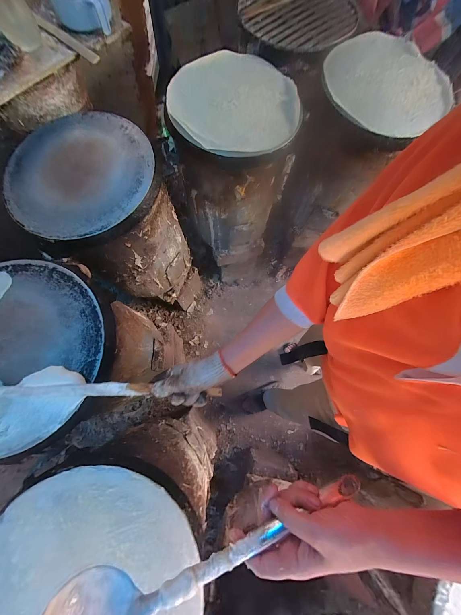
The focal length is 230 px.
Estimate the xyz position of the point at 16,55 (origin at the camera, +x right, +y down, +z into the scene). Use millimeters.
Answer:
(-523, -616, 566)

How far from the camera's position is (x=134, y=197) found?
61.7 cm

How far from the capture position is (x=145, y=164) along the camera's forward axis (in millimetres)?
584

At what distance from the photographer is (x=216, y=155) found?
0.596 m

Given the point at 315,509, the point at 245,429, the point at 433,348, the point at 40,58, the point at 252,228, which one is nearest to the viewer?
the point at 433,348

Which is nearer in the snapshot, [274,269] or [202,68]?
[202,68]

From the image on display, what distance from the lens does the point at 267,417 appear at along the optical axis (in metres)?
1.209

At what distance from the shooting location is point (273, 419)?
3.958 ft

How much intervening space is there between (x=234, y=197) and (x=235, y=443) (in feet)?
3.719

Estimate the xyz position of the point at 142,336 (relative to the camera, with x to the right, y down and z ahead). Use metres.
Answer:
(-0.476, 0.155, 1.248)

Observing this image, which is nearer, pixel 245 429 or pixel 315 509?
pixel 315 509

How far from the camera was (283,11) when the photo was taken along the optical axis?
2.264ft

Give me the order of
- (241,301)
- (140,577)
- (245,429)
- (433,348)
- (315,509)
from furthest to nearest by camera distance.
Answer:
(241,301)
(245,429)
(140,577)
(315,509)
(433,348)

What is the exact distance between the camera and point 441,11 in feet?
3.244

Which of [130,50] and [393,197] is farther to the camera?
[130,50]

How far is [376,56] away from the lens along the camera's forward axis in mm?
645

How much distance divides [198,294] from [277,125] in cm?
91.9

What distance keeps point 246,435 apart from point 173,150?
1.281m

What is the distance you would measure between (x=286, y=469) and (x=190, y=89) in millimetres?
1388

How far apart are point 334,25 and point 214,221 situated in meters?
0.664

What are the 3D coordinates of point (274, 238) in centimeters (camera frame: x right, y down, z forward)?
(27.1, -42.6, 143.9)

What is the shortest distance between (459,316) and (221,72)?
81.9cm

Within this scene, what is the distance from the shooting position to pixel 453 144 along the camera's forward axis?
0.538 ft
